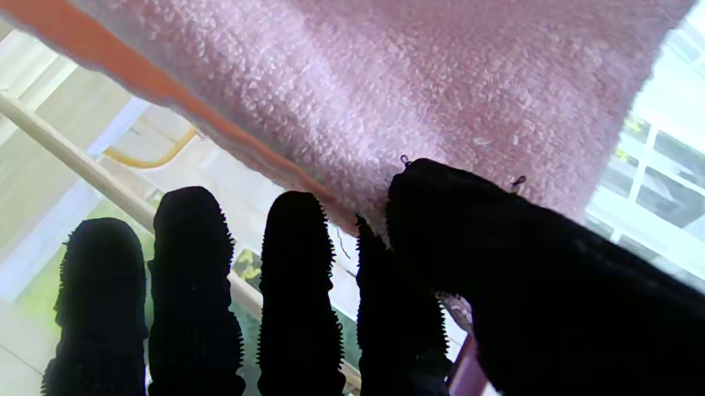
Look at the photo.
(1) Distance of the surface at (3, 296) from camera < 280 mm? Reply YES or NO.
Solution: NO.
(2) Please compute the straight-line distance between the surface at (25, 290) and the surface at (45, 349).
Solution: 75 mm.
(3) the surface at (35, 162) or the surface at (653, 248) nearer to camera
Solution: The surface at (35, 162).
(4) closer to camera: the surface at (25, 290) or the surface at (687, 265)?
Solution: The surface at (25, 290).
(5) how far away is the surface at (45, 349) from the camera in this shot
Solution: 465 mm.
